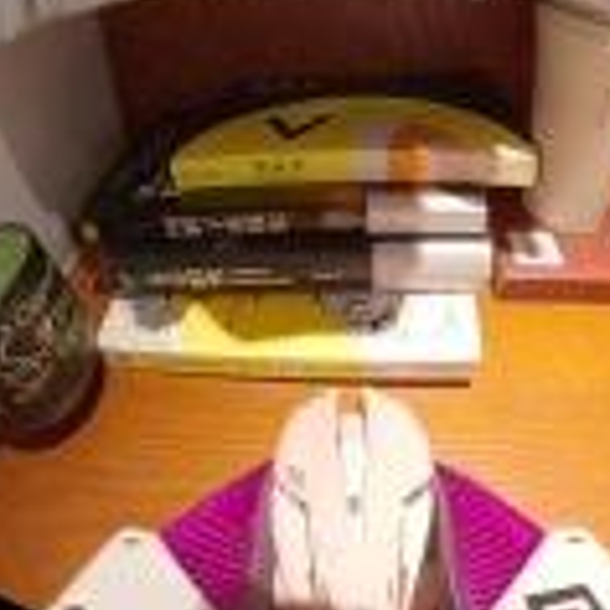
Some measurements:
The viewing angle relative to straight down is 44 degrees.
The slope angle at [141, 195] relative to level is 2 degrees.
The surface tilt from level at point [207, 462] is 0 degrees.
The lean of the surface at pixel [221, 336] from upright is 82 degrees.
